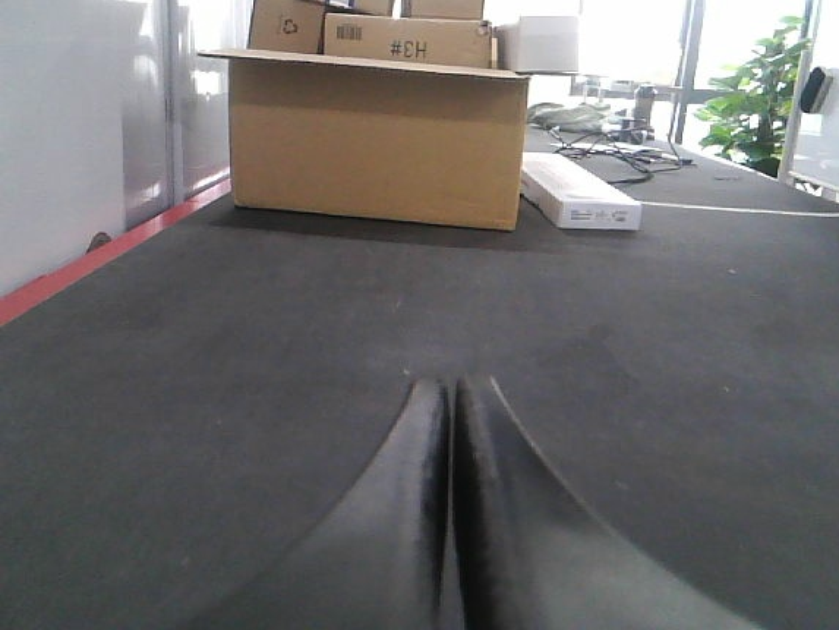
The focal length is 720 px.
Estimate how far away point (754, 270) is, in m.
1.013
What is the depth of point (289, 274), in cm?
84.2
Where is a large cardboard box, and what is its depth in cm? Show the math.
Position in the image: (362, 138)
Edges: (230, 127), (522, 151)
Size in pixels = √((522 − 230)² + (151 − 127)²) = 293 px
True size ≈ 44.1 cm
Distance from the camera = focal length × true size / size in pixels = 720 × 44.1 / 293 = 108.4 cm
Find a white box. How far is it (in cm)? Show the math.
Position in the image: (535, 44)
Edges: (537, 16), (537, 72)
Size in pixels = 72 − 16 = 56 px
True size ≈ 7.3 cm
Distance from the camera = focal length × true size / size in pixels = 720 × 7.3 / 56 = 93.9 cm
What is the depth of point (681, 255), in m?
1.059
